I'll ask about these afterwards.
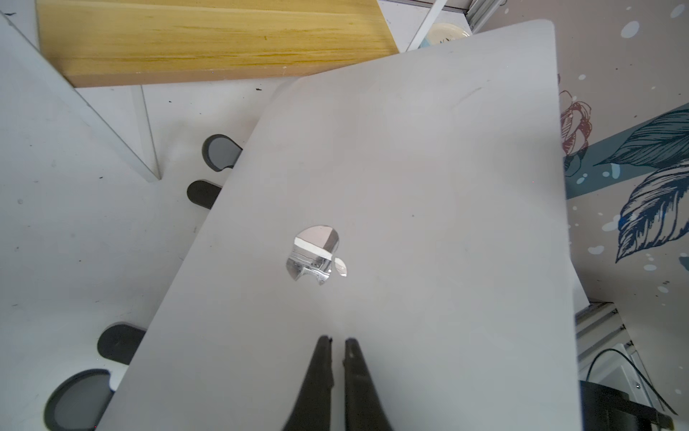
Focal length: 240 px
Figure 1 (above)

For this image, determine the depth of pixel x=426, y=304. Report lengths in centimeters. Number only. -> 9.0
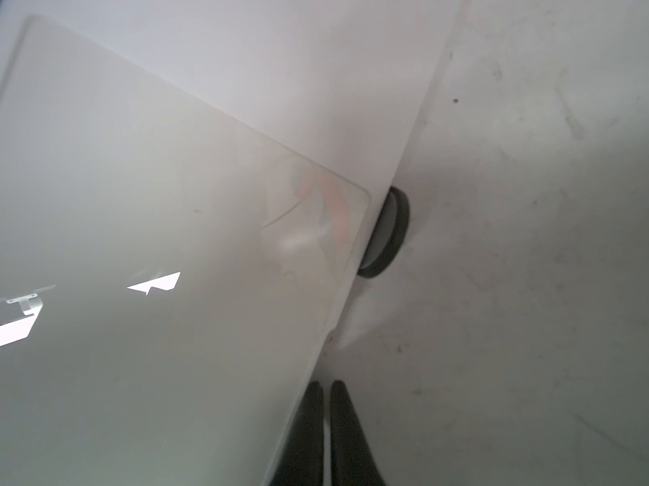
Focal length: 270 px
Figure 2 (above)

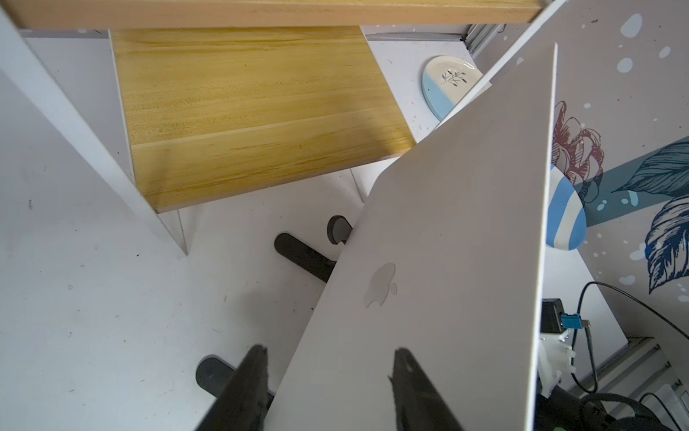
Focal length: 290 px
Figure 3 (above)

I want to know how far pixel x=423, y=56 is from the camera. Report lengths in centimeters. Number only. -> 67.4
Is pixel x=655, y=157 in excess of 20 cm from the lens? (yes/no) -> yes
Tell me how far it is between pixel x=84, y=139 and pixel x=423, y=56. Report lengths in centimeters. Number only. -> 70.0
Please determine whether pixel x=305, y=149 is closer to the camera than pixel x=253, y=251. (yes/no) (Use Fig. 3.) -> yes
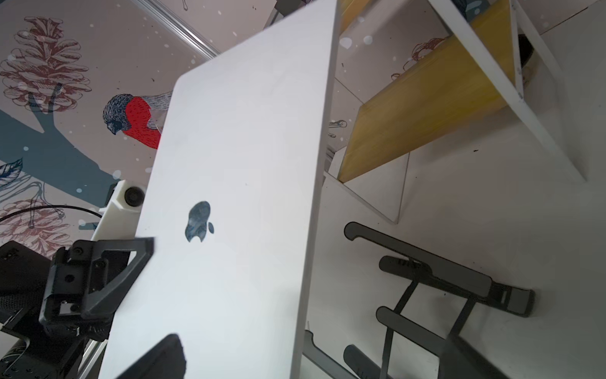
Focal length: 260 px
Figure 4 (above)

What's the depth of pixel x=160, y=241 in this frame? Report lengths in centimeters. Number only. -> 22.0
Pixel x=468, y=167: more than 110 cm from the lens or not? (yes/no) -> no
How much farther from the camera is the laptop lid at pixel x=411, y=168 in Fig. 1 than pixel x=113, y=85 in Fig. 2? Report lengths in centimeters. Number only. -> 3.1
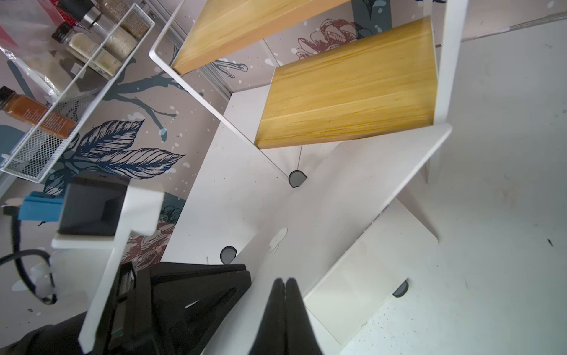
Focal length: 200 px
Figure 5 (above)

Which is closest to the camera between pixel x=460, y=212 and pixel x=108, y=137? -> pixel x=460, y=212
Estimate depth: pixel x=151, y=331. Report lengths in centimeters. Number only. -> 11.0
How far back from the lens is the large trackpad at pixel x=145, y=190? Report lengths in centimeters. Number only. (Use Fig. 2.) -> 9.0
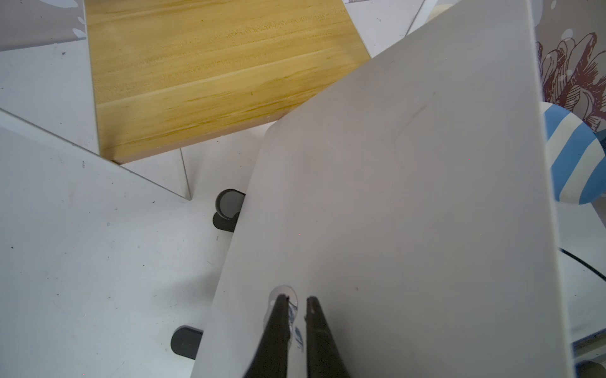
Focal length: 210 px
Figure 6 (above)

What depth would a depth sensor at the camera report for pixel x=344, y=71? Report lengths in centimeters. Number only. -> 22.8
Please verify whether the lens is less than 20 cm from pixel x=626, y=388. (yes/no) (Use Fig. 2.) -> yes
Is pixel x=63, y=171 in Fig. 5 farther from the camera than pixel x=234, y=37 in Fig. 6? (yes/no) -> yes
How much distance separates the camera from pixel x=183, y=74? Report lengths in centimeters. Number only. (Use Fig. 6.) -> 21.4
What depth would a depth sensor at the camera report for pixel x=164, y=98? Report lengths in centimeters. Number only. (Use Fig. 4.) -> 78.6
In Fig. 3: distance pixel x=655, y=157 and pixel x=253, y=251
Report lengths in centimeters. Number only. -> 71.7
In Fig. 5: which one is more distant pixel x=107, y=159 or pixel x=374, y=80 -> pixel x=107, y=159
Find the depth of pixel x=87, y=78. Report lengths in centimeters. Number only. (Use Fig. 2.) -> 9.2
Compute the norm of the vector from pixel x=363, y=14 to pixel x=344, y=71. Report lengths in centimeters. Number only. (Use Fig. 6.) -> 37.0
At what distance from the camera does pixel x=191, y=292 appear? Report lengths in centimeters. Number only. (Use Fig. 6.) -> 31.1
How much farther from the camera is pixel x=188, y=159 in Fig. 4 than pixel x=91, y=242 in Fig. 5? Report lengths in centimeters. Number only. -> 11.8
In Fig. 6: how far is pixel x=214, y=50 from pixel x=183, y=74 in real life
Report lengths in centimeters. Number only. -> 4.1
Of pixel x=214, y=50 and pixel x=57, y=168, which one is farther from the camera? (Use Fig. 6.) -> pixel x=57, y=168
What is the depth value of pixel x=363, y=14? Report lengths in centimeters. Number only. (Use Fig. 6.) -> 48.4
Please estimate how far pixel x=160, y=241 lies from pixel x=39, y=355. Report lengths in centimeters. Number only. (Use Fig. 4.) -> 22.5
